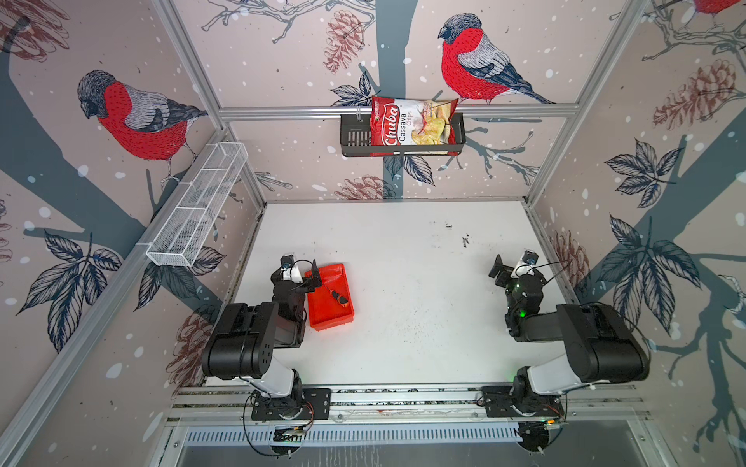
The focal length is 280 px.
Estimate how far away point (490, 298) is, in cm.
96.4
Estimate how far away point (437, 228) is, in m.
1.14
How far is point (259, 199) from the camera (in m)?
1.23
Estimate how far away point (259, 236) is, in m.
1.13
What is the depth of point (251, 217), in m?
1.23
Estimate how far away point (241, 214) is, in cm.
113.1
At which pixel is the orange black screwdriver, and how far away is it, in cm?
(342, 301), 90.5 cm
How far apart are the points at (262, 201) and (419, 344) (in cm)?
88.4
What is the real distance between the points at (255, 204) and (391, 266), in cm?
67.5
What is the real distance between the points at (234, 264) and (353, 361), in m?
0.60
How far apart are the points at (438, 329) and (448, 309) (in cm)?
7.5
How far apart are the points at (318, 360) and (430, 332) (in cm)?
34.8
